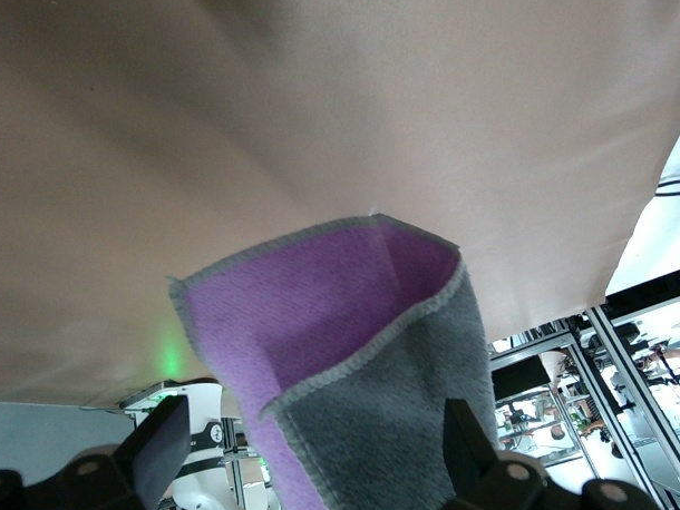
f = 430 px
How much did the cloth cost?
The photo can't tell us that.
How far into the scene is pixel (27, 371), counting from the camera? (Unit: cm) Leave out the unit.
67.2
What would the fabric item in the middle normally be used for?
Wiping or drying things.
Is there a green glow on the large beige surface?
Yes, toward the left.
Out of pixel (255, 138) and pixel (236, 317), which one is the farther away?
pixel (255, 138)
